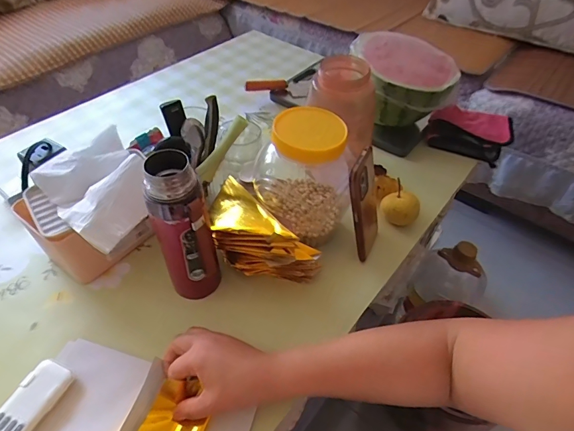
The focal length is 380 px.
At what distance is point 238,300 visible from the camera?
536 mm

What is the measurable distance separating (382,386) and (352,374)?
3.2 centimetres

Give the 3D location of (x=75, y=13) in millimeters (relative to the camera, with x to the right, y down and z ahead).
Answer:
(-782, -748, 1399)

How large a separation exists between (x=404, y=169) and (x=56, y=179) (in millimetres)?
607

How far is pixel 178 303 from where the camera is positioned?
1.708ft

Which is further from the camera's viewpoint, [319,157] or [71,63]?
[71,63]

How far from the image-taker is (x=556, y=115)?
39.54 inches

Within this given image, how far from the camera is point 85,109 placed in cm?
82.4

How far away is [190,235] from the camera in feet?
1.418

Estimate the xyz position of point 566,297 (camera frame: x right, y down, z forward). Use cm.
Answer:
(90.4, 26.5, 122.2)

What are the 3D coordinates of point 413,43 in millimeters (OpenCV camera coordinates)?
(258, -351, 771)

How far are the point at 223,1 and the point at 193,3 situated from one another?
0.123 metres

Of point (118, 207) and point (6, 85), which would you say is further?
point (6, 85)

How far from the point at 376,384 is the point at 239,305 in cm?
22.3

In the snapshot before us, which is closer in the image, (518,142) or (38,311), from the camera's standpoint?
(38,311)

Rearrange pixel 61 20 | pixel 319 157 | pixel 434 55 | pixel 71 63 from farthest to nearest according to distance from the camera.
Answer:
pixel 61 20 > pixel 71 63 > pixel 434 55 > pixel 319 157

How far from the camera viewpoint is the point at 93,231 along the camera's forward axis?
0.438 metres

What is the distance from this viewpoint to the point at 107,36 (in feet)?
4.177

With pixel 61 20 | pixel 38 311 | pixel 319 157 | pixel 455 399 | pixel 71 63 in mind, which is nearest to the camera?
pixel 455 399

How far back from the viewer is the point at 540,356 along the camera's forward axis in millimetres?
285

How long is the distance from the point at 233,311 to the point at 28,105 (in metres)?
1.044

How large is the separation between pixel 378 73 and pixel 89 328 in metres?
0.611

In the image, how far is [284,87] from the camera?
2.828 feet
